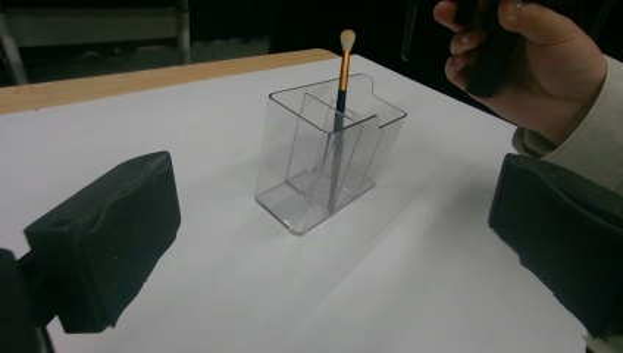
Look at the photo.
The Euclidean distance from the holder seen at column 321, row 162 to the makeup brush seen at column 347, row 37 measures 5.1 inches.
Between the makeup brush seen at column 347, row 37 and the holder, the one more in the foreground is the holder.
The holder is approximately 6.2 inches in width.
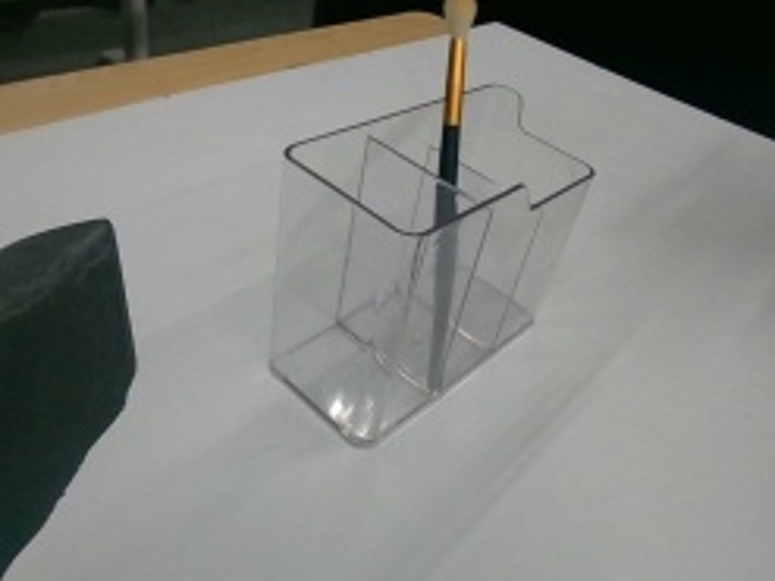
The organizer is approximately 6.0 inches in width.
